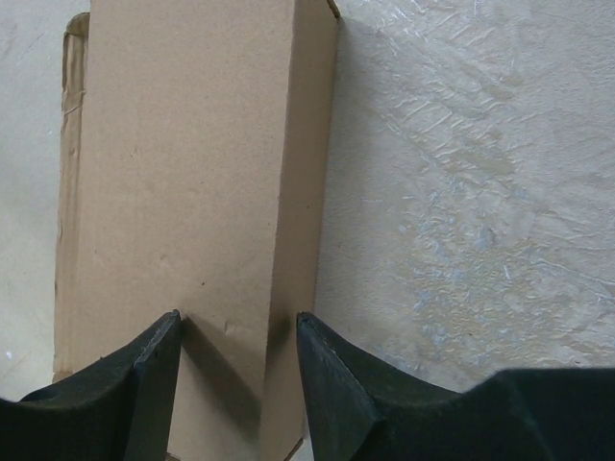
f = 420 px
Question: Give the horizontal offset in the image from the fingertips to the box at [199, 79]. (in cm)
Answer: left by 1.4

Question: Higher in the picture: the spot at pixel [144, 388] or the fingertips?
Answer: the fingertips

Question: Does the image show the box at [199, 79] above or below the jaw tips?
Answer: above

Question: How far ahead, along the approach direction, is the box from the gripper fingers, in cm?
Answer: 5.6

